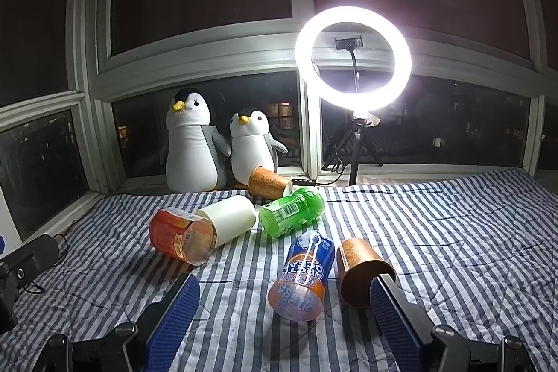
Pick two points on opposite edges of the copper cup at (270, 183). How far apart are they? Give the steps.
Real span: about 6.2 cm
Edge pixels: (263, 198), (275, 173)
Apparent span = sqrt((275 - 263)^2 + (198 - 173)^2) = 28 px
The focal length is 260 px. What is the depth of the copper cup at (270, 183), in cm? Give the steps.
Depth = focal length * real span / apparent span = 260 * 6.2 / 28 = 57.6 cm
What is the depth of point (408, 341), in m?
0.074
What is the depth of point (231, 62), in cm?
62.7
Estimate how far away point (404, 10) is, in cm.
54.4
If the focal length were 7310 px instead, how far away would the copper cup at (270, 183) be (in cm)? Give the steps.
Depth = focal length * real span / apparent span = 7310 * 6.2 / 28 = 1618.6 cm
